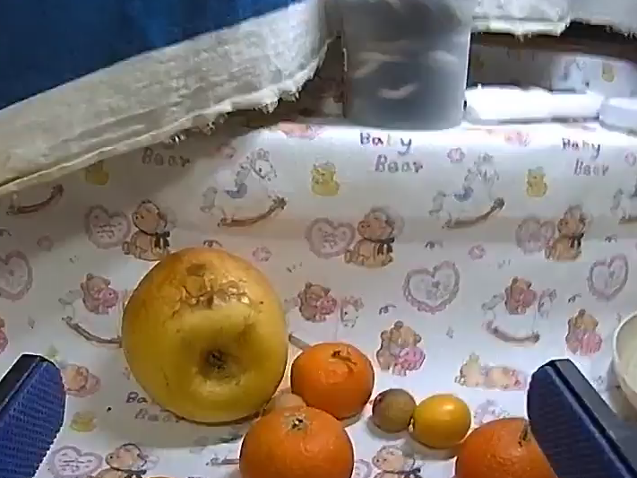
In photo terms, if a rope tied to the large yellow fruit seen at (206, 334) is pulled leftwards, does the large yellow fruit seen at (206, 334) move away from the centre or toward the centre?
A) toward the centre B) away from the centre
B)
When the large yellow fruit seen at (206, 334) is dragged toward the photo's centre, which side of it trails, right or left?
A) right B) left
B)
